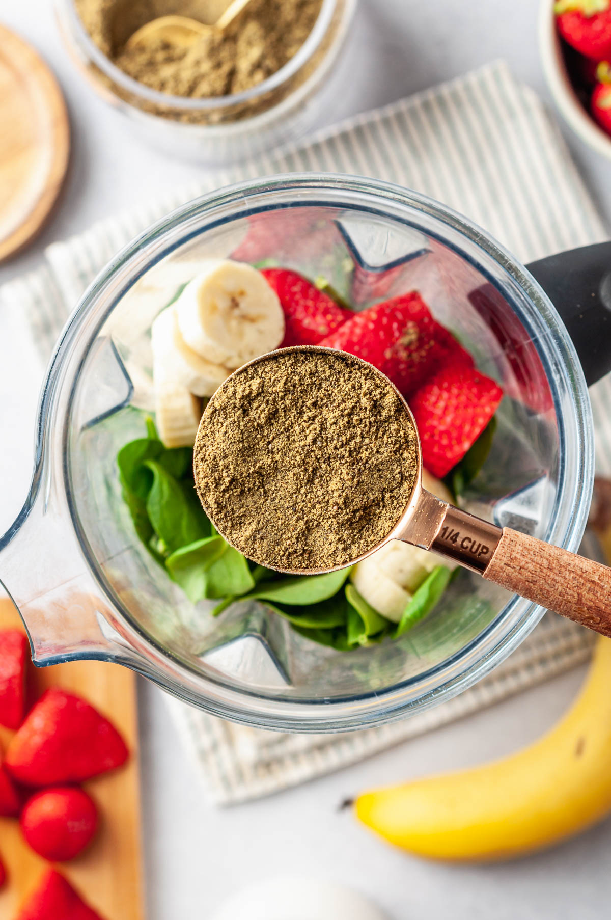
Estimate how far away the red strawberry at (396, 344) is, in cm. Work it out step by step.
Endpoints: (356, 313), (417, 390)
True size ≈ 3.4 cm
Apparent size = √((417 − 356)² + (390 − 313)²) = 98 px
Focal length ≈ 1550 px
Depth = focal length × true size / apparent size = 1550 × 3.4 / 98 = 53.8 cm
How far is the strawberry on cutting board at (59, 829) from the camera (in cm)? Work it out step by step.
Endpoints: (19, 823), (99, 823)
True size ≈ 3.2 cm
Apparent size = 99 − 19 = 80 px
Depth = focal length × true size / apparent size = 1550 × 3.2 / 80 = 62.0 cm
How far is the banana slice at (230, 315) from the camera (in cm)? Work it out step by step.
Endpoints: (184, 342), (273, 291)
True size ≈ 3.6 cm
Apparent size = √((273 − 184)² + (342 − 291)²) = 103 px
Depth = focal length × true size / apparent size = 1550 × 3.6 / 103 = 54.2 cm
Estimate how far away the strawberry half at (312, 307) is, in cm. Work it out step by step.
Endpoints: (260, 270), (352, 314)
True size ≈ 3.6 cm
Apparent size = √((352 − 260)² + (314 − 270)²) = 102 px
Depth = focal length × true size / apparent size = 1550 × 3.6 / 102 = 54.7 cm
